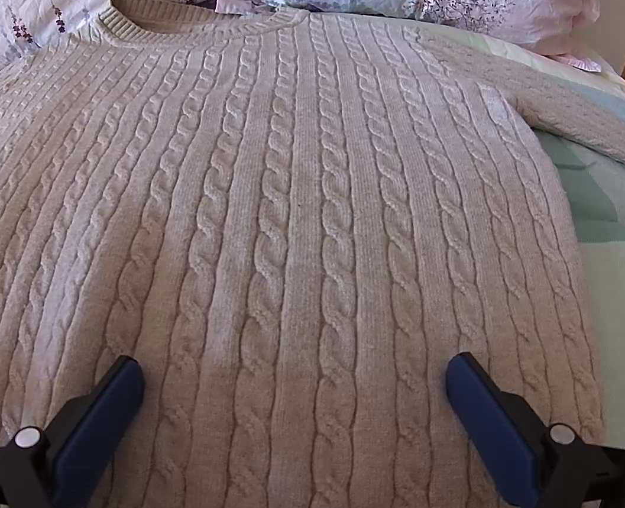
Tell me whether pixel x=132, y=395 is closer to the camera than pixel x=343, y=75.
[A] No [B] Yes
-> [B]
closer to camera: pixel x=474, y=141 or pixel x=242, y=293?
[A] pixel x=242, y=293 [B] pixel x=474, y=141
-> [A]
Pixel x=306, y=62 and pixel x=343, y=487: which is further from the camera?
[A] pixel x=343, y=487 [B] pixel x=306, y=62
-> [B]
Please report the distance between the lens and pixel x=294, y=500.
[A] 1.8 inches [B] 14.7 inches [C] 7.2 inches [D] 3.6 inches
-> [D]
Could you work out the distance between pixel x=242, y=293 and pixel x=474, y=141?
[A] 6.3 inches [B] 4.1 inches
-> [A]
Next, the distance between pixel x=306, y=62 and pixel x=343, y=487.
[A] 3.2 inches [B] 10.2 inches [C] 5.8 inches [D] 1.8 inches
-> [B]
